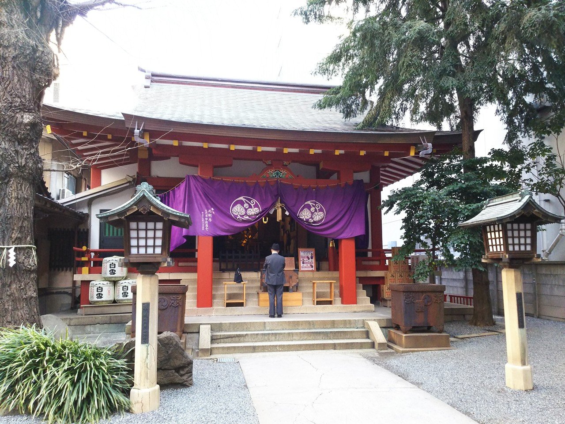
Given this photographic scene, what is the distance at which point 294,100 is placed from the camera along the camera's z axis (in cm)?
1414

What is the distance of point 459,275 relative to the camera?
13500 millimetres

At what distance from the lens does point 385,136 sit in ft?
30.2

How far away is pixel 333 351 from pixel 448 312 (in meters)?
3.60

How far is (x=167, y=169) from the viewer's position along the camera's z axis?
35.4 ft

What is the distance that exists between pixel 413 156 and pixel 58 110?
28.1 ft

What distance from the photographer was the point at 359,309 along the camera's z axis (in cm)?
955

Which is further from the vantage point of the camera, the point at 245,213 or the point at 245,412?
the point at 245,213

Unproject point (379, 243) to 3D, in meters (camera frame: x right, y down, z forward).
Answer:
(2.88, 0.93, 11.81)

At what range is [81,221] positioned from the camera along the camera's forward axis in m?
10.4

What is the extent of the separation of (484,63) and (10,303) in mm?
9353

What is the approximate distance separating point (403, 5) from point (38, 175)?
8.72 meters

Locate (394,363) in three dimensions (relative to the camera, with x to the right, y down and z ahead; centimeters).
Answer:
(187, 252, 662)

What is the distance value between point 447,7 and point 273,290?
760 centimetres

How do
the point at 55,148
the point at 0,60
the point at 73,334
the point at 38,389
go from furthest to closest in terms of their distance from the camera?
the point at 55,148, the point at 73,334, the point at 0,60, the point at 38,389

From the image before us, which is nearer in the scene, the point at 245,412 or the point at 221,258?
the point at 245,412

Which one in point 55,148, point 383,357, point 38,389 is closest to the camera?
point 38,389

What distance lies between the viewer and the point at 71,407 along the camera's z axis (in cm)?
411

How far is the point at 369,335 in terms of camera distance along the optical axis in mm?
7930

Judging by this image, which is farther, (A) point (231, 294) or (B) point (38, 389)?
(A) point (231, 294)

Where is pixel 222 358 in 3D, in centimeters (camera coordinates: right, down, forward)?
(-104, 253, 687)

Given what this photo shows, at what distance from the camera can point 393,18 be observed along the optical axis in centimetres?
877

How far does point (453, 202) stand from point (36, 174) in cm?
734
